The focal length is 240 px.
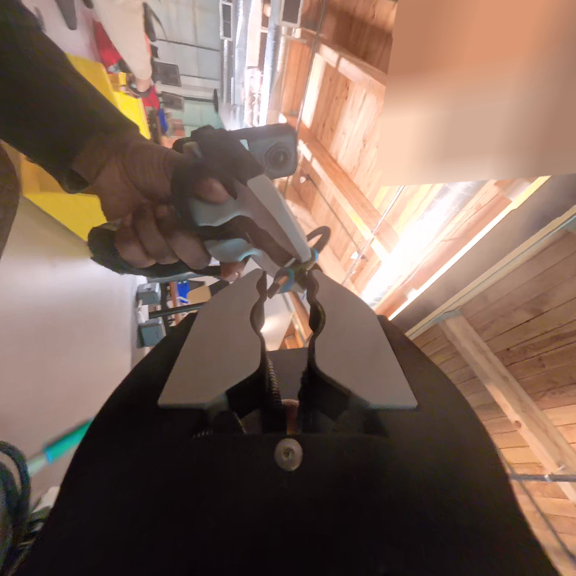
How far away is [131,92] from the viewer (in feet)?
2.636

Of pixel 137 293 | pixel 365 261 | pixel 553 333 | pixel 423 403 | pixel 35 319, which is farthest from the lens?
pixel 365 261

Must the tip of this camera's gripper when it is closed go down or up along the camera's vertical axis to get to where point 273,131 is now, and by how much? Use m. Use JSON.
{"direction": "up", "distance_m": 0.132}

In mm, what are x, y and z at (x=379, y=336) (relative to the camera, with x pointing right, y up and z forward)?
(32, -17, 85)

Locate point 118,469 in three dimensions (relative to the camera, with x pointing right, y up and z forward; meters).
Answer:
(-0.036, -0.038, 0.051)

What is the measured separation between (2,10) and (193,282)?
393.4 cm

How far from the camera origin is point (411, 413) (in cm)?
6.2

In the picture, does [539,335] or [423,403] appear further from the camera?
[539,335]

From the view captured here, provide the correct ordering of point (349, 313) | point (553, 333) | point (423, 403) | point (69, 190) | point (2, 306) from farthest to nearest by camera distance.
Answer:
point (553, 333)
point (2, 306)
point (69, 190)
point (349, 313)
point (423, 403)

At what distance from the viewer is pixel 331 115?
13.105 feet

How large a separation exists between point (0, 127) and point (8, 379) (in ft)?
0.711

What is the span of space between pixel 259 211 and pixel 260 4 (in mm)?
6536

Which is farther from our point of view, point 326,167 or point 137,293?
point 326,167

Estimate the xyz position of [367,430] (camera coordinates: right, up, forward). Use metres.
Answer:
(0.021, -0.038, 0.065)

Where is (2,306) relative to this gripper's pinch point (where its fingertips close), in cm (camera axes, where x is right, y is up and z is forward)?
(-27.8, -2.6, 9.1)

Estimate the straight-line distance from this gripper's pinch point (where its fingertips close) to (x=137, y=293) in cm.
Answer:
76.9

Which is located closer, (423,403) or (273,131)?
(423,403)

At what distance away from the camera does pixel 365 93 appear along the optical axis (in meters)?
3.261

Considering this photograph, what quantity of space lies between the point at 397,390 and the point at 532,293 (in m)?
2.768

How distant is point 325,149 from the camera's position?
4275 mm

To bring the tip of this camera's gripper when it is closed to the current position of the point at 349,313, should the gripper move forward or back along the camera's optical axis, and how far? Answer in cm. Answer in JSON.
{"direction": "back", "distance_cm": 5.0}

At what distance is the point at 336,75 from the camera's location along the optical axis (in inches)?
146.56

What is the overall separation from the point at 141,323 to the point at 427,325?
2936mm

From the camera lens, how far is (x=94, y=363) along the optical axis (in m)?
0.403

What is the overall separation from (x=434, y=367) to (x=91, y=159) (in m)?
0.260

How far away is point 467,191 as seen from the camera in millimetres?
1622

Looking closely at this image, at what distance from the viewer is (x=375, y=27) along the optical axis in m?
2.943
